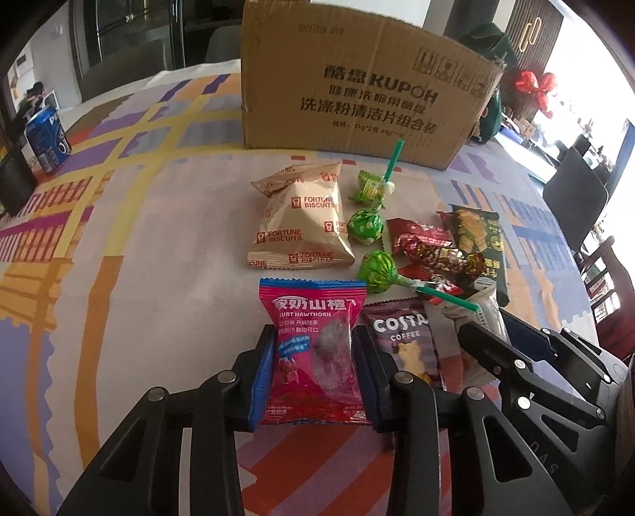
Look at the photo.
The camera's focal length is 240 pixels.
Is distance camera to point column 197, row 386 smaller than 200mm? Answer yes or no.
Yes

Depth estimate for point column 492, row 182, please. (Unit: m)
0.261m

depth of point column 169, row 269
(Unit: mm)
144mm

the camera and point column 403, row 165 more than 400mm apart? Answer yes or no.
No

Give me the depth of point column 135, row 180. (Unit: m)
0.182m

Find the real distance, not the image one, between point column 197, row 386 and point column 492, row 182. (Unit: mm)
396mm

